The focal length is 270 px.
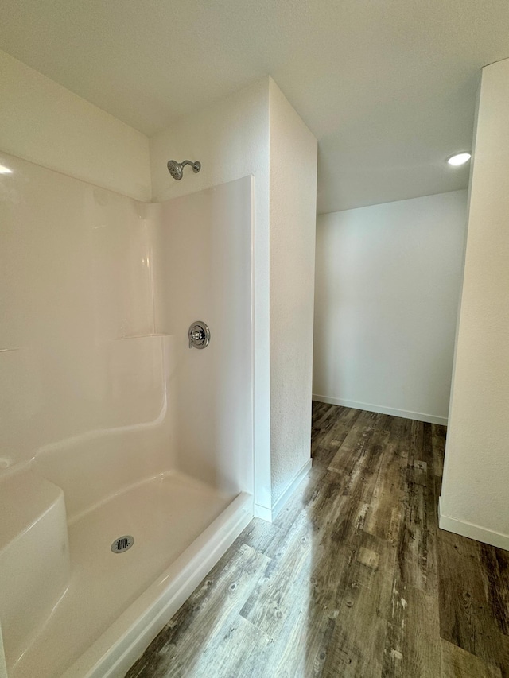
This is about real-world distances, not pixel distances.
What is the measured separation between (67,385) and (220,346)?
0.83 metres

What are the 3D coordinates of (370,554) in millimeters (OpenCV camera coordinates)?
(568, 1057, 1330)

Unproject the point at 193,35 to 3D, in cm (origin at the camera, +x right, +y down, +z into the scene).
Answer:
(-24, -121, 108)

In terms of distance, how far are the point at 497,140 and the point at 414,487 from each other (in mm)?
1992

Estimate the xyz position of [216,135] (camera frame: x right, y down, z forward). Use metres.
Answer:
(-0.20, -1.10, 1.46)

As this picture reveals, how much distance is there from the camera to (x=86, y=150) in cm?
147

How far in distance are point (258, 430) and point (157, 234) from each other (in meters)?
1.38

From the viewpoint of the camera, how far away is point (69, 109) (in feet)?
4.53

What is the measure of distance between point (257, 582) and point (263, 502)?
0.38 metres

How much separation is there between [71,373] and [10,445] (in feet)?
1.29

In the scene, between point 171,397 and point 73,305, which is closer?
point 73,305

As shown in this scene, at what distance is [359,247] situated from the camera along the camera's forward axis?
2.99m

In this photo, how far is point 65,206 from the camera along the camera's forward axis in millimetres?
1381

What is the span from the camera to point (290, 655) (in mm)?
944

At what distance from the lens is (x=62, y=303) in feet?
4.57

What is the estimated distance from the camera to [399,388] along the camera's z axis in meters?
2.93

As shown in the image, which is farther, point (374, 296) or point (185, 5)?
point (374, 296)

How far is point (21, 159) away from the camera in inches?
48.1

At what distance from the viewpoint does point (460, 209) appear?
2473mm

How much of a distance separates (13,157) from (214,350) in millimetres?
1271

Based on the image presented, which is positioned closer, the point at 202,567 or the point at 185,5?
the point at 185,5

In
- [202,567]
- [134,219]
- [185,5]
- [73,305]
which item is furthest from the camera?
[134,219]

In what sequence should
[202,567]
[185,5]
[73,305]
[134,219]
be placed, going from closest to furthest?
[185,5], [202,567], [73,305], [134,219]
